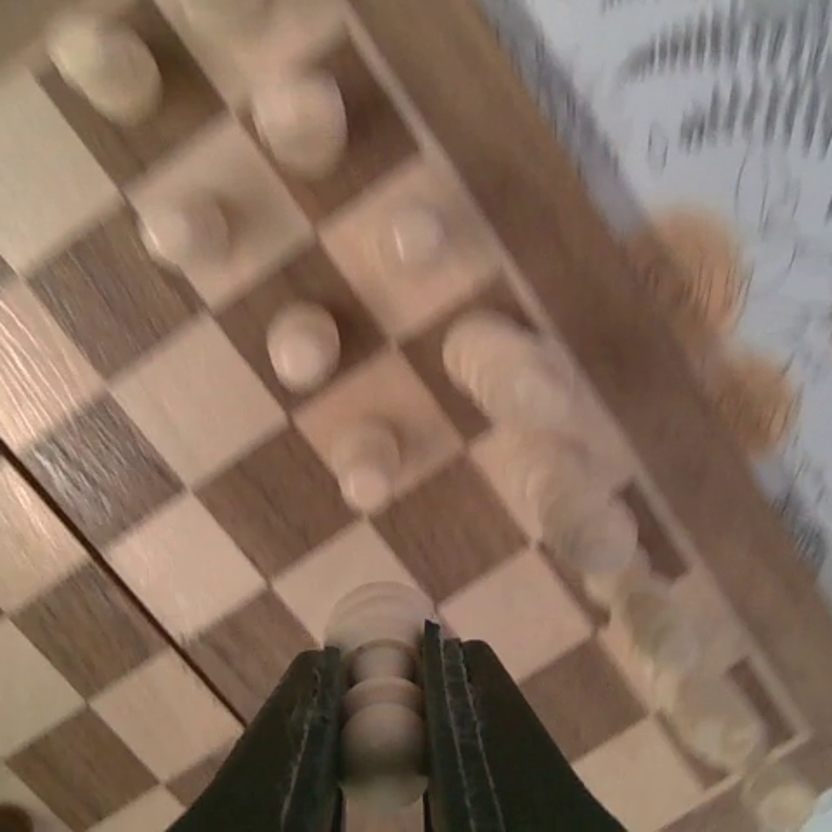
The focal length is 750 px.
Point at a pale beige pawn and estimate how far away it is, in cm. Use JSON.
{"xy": [297, 104], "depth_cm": 12.5}
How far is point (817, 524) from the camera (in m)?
0.216
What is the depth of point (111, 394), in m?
0.172
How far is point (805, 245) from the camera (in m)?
0.196
